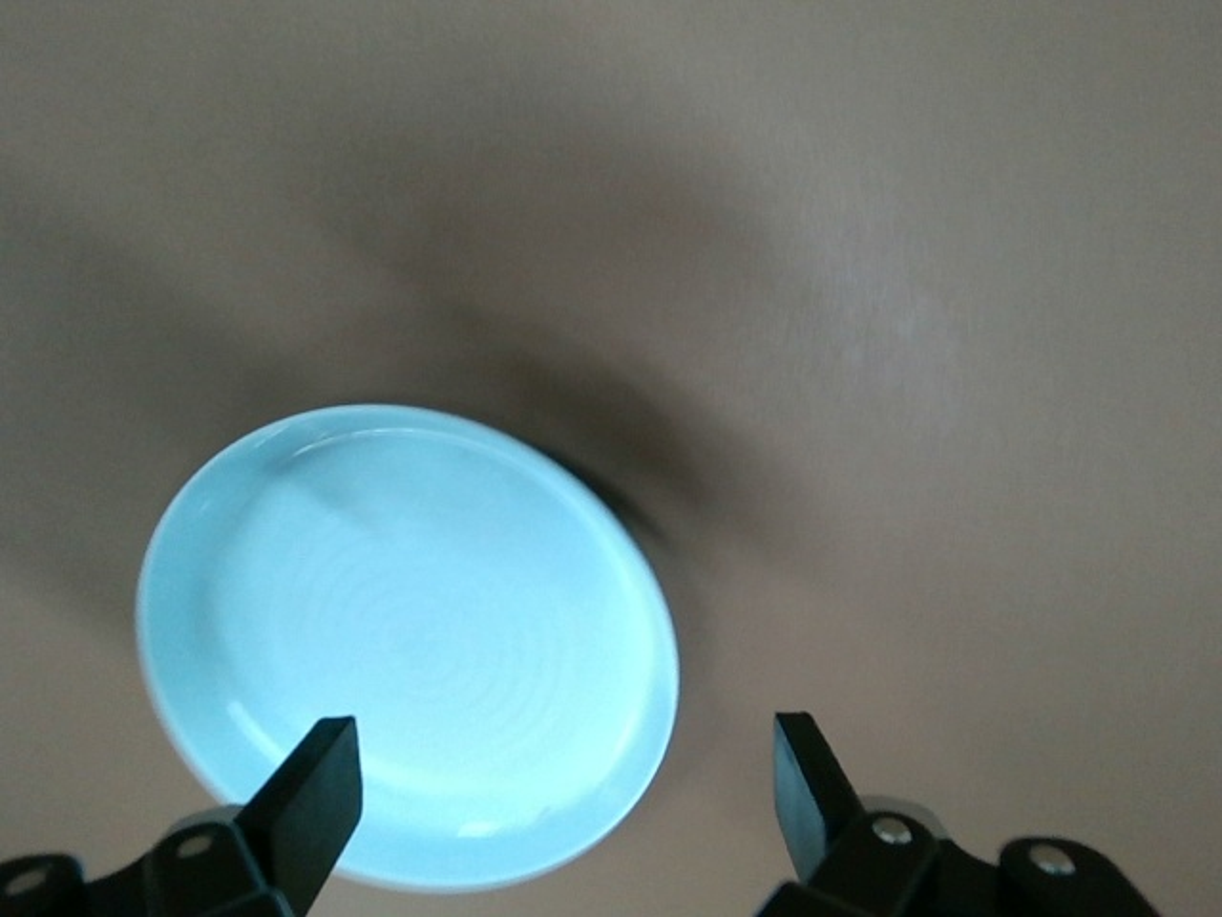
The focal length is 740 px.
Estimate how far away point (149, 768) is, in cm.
28.8
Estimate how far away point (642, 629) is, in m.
0.244
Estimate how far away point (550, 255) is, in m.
0.219
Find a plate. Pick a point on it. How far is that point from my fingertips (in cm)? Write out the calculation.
Where the fingertips would meet: at (567, 730), depth ≈ 16.4 cm
Plate: at (388, 564), depth ≈ 25.1 cm
Ahead = object depth - fingertip depth = 25.1 - 16.4 = 8.7 cm
Right of the fingertips ≈ -6.7 cm
Down from the fingertips ≈ -2.5 cm
Total distance = √(ahead² + right² + down²) = √(8.7² + (-6.7)² + (-2.5)²) = 11.3 cm
